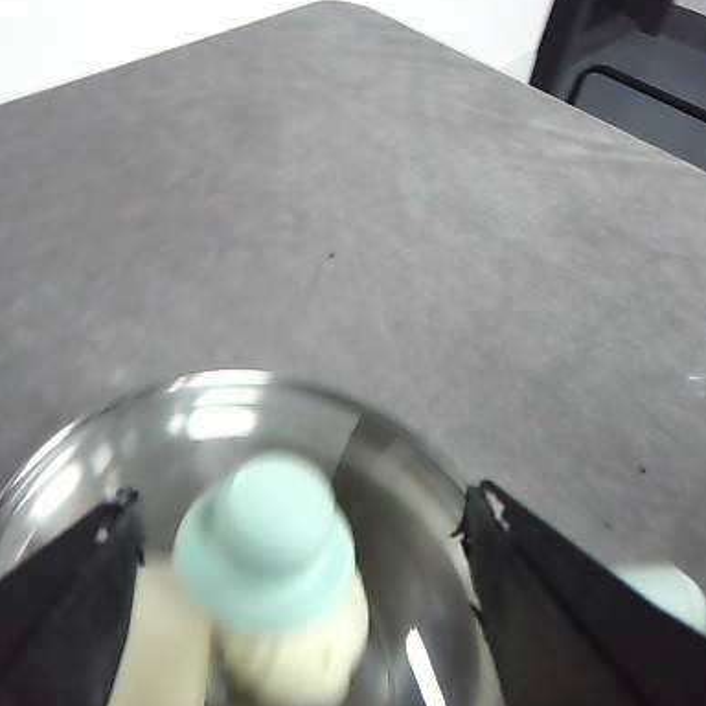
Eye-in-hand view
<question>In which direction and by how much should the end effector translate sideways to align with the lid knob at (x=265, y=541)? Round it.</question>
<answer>left by 1 cm</answer>
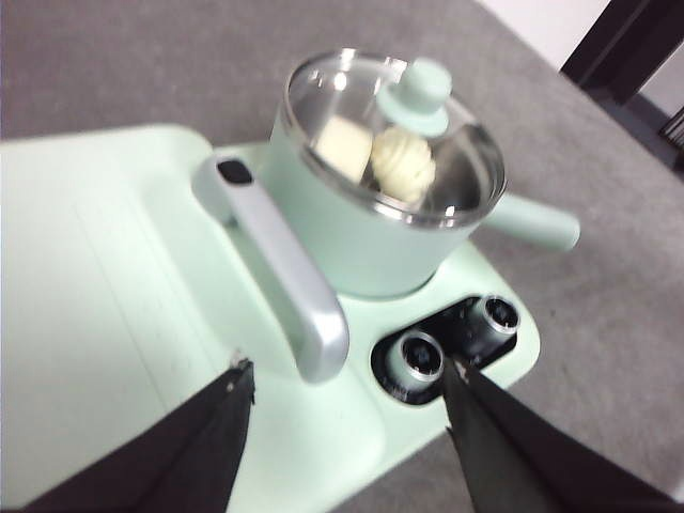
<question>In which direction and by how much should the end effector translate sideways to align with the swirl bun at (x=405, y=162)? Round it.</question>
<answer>right by 4 cm</answer>
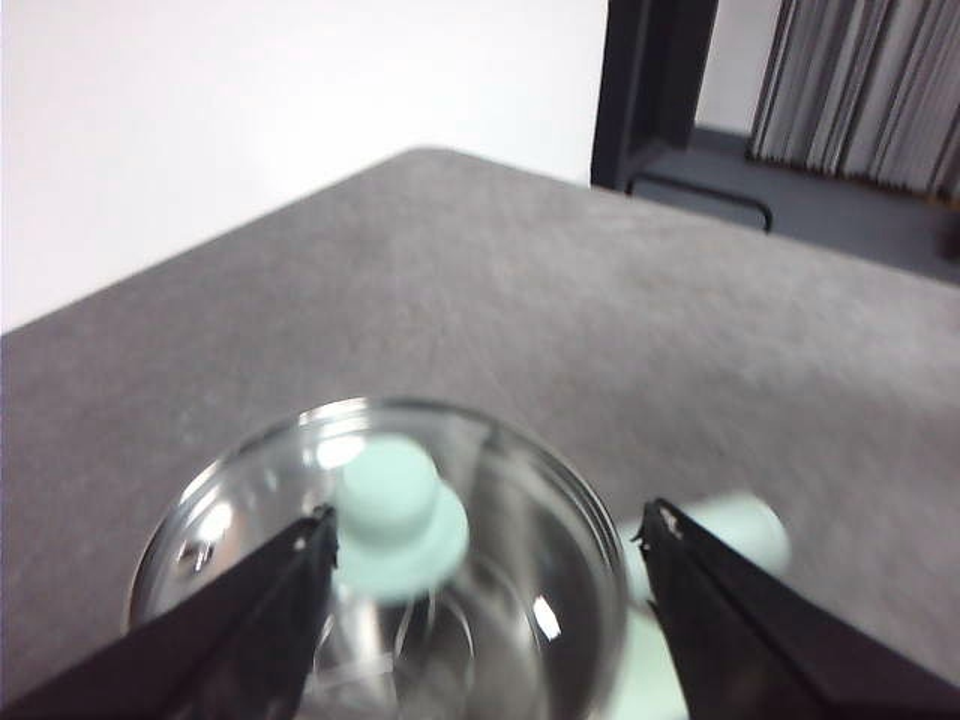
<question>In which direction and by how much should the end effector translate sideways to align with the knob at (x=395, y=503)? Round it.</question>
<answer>left by 3 cm</answer>
